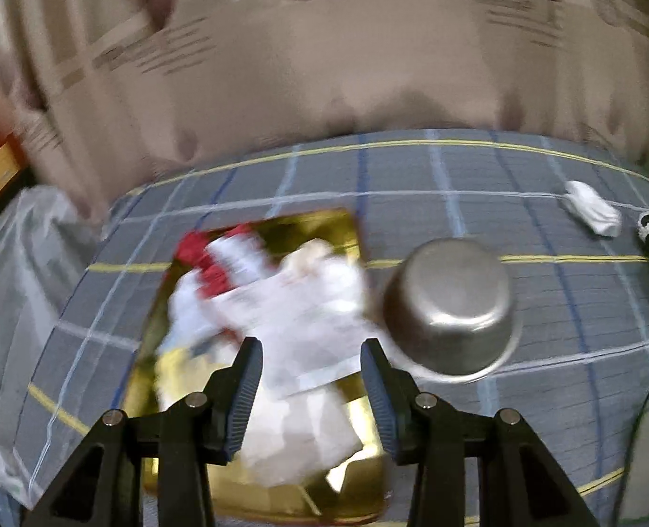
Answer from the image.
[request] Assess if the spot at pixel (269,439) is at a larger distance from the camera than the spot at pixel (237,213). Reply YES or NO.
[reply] NO
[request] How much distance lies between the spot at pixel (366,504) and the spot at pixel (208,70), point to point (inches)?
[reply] ~20.9in
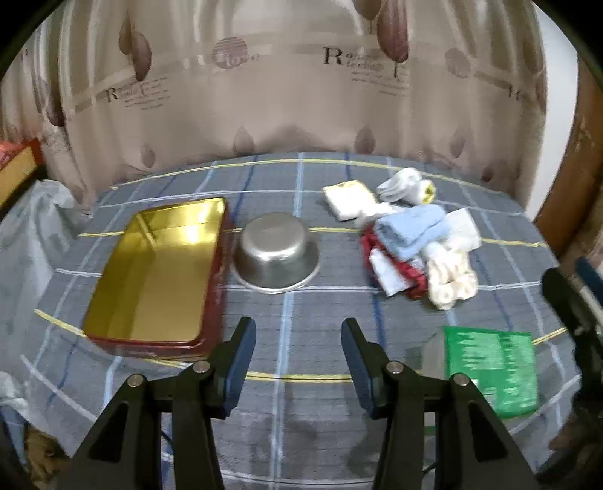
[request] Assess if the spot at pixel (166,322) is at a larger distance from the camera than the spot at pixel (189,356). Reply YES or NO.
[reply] YES
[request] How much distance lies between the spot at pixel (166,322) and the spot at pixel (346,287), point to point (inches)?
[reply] ~9.1in
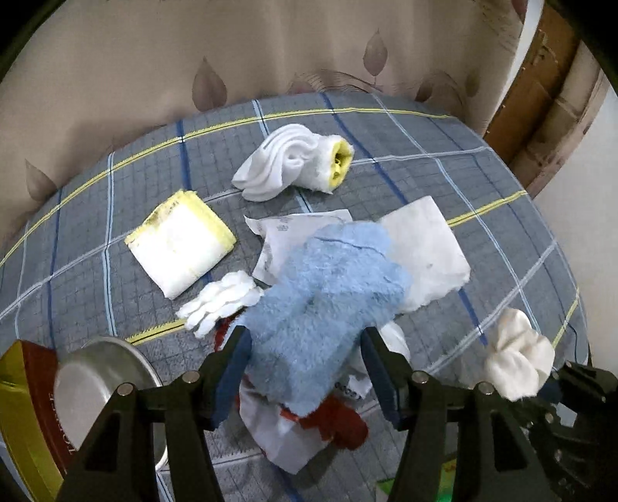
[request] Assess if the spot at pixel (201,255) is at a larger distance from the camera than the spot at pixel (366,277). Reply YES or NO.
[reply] YES
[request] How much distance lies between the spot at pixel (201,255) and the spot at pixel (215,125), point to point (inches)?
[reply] ~7.4in
